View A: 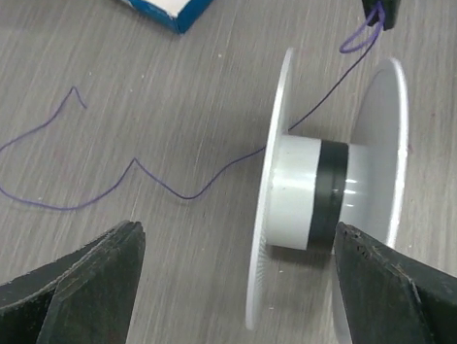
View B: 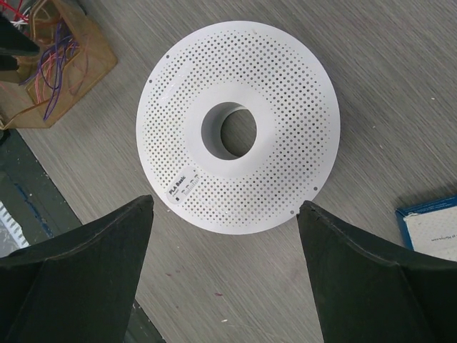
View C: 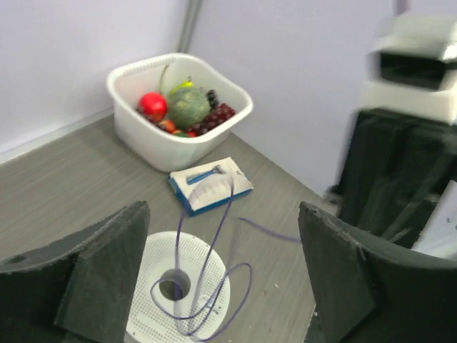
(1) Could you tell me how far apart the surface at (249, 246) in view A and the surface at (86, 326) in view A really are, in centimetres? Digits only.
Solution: 28
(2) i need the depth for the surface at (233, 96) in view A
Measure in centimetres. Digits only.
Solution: 42
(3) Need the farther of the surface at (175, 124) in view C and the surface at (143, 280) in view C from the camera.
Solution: surface at (175, 124) in view C
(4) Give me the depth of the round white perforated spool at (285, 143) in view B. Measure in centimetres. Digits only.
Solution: 25
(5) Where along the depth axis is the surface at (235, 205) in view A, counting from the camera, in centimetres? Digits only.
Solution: 38
